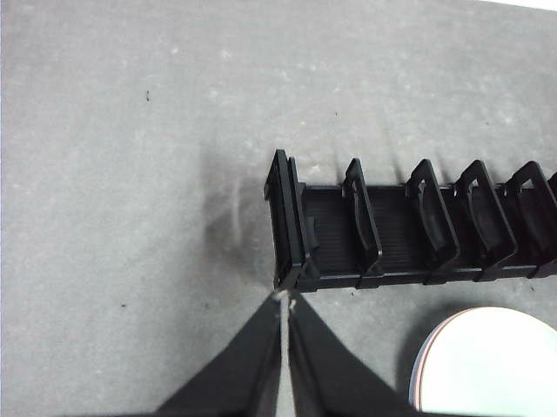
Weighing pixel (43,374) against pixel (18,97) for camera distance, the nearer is pixel (43,374).
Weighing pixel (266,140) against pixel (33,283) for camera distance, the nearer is pixel (33,283).
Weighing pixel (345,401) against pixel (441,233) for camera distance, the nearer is pixel (345,401).
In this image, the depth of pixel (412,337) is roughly 15.7 inches.
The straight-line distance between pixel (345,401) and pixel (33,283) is 14.6 inches.
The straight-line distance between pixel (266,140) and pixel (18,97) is 11.1 inches.
